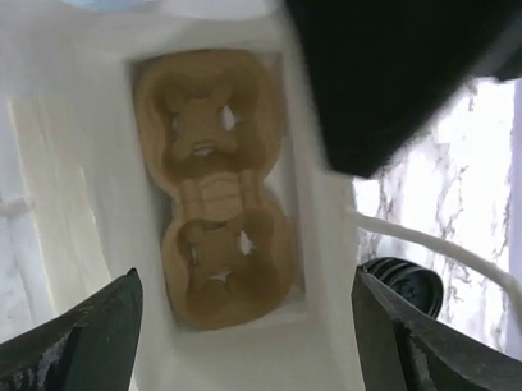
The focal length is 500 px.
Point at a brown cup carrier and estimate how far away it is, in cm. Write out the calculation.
Position in the image: (207, 104)
Edges: (198, 51), (247, 321)
Size in the image = √((247 − 198)² + (321 − 51)²) = 274 px
True size ≈ 24.5 cm
Depth = focal length × true size / size in the image = 500 × 24.5 / 274 = 44.7 cm
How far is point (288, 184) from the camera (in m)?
0.486
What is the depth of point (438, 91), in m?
0.072
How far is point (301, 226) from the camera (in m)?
0.490
